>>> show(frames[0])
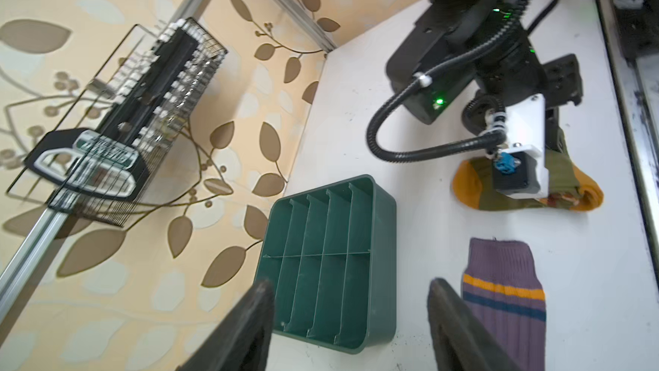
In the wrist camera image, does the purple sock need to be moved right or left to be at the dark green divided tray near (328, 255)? left
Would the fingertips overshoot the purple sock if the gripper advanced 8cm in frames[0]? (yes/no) no
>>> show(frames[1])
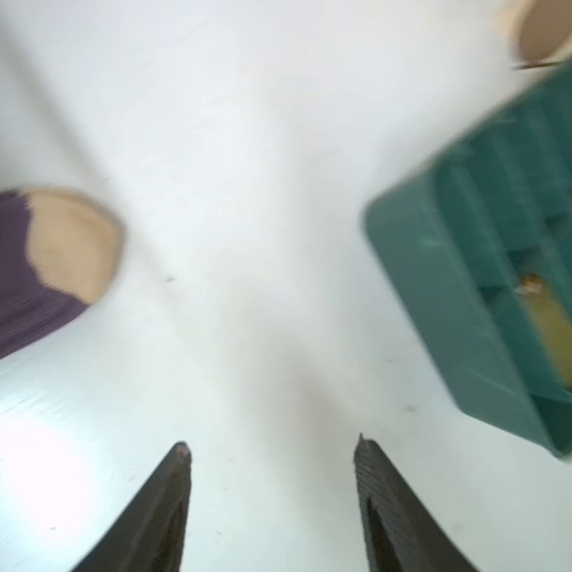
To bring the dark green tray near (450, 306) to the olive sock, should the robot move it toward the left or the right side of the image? right
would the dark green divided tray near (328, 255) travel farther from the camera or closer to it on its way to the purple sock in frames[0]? closer
